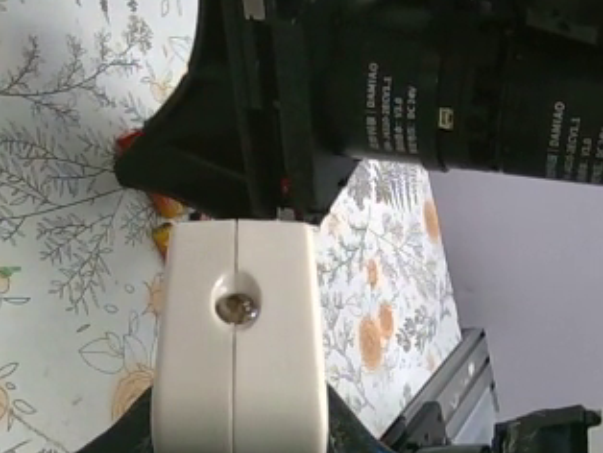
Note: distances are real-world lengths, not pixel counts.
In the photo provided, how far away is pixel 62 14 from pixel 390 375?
365 mm

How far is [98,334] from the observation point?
29.3 cm

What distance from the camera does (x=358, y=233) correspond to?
0.56 m

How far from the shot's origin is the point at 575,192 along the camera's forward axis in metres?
0.74

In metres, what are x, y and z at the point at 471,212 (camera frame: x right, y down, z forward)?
(0.171, -0.013, 0.779)

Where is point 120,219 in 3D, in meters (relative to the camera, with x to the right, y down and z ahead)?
(-0.078, -0.003, 0.320)

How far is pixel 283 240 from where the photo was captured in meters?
0.10

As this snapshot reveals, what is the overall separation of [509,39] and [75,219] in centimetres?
17.2

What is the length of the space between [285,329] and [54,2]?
265 mm

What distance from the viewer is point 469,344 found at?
0.77 metres

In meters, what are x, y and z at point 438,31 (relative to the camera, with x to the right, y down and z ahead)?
(0.041, -0.058, 0.234)

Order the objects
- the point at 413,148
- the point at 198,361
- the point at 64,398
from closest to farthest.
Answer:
the point at 198,361 < the point at 413,148 < the point at 64,398

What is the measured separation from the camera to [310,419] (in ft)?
0.26

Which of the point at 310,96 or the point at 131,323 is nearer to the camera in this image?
the point at 310,96

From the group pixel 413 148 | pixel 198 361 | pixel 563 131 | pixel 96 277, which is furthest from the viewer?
pixel 96 277

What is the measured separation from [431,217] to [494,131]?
496mm

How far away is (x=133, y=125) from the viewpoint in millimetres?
342

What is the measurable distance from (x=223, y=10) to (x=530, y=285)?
0.60 m

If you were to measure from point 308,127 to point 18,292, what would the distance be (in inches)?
4.62

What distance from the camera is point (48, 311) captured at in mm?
272

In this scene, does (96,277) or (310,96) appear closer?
(310,96)

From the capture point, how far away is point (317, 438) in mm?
81
